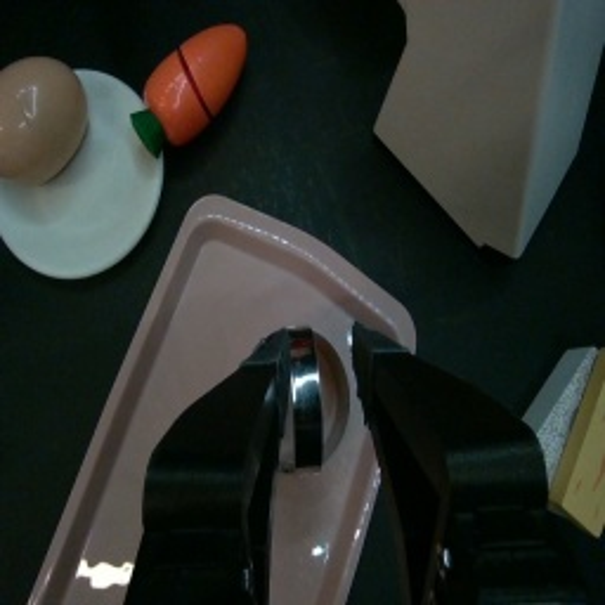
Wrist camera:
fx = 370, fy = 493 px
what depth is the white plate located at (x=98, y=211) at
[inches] Maybe 8.9 in.
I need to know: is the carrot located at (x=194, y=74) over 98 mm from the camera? yes
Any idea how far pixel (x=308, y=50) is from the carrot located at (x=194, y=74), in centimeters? Around 8.6 cm.
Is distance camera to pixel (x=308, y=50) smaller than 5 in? no
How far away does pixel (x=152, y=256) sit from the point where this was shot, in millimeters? 228 mm, roughly.
